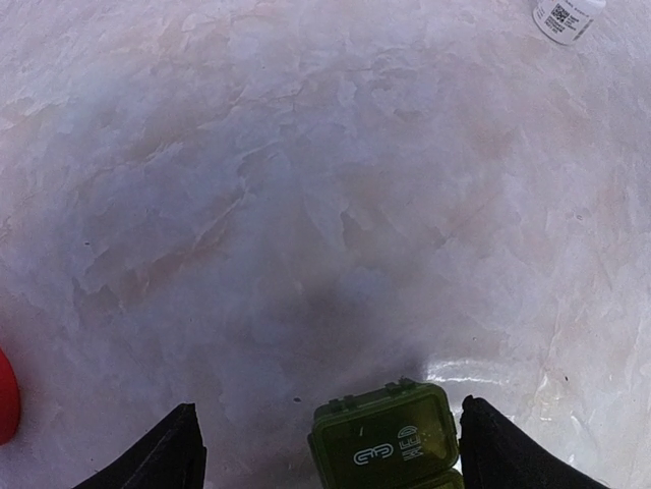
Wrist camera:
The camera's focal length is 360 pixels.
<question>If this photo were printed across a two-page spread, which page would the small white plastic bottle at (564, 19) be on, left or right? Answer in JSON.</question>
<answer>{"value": "right"}</answer>
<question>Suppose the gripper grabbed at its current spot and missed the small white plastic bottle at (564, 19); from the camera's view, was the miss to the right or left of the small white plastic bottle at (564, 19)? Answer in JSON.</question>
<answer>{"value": "left"}</answer>
